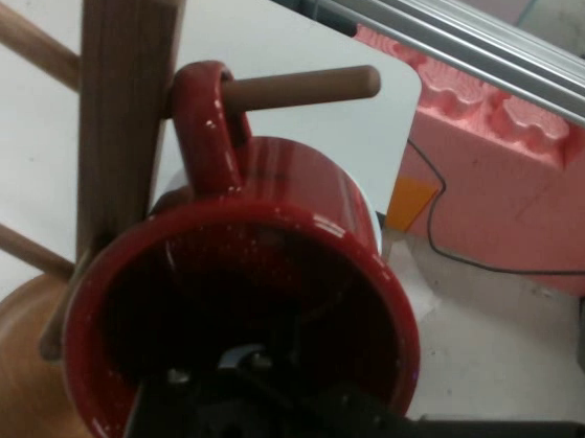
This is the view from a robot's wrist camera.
object length the round wooden peg (inches): 1.8
camera depth of the red mug (inches): 10.3
distance from camera to the round wooden peg (inches): 7.1
